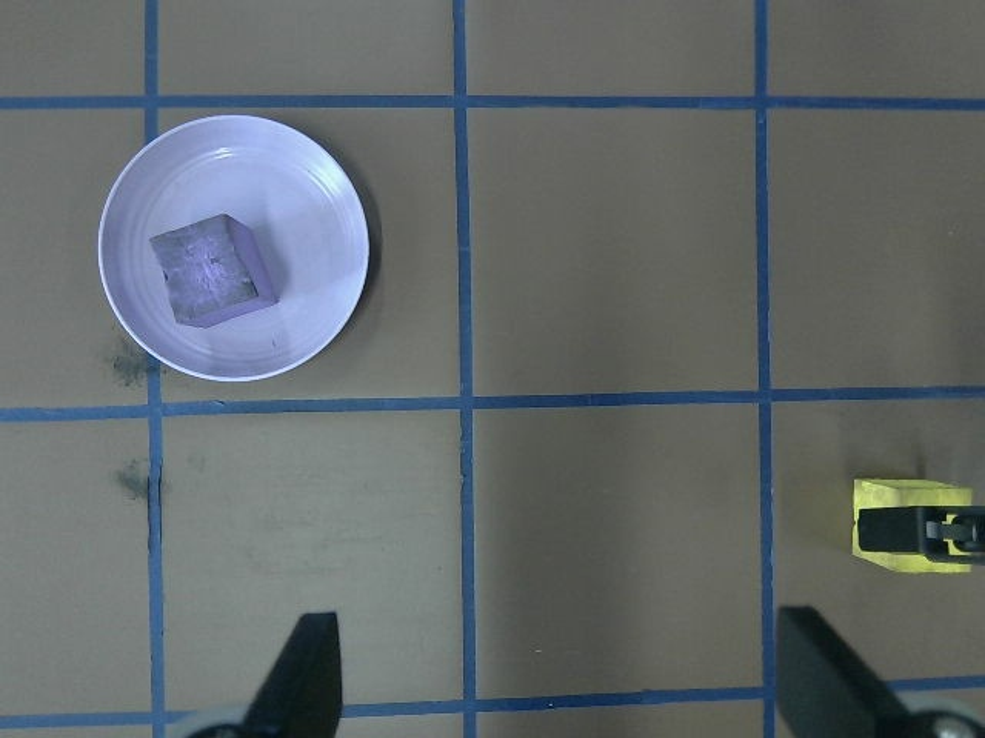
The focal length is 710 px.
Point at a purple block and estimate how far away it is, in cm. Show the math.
Pixel: (217, 280)
Edges: (167, 286), (259, 255)
Apparent size = sqrt((259 - 167)**2 + (286 - 255)**2) = 97 px
Real size ~ 6.8 cm
Distance = focal length * real size / apparent size = 710 * 6.8 / 97 = 49.8 cm
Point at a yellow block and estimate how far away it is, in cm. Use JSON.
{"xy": [873, 492], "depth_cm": 54.9}
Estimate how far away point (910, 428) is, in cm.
57.7
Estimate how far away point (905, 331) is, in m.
0.578
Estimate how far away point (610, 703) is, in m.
0.563
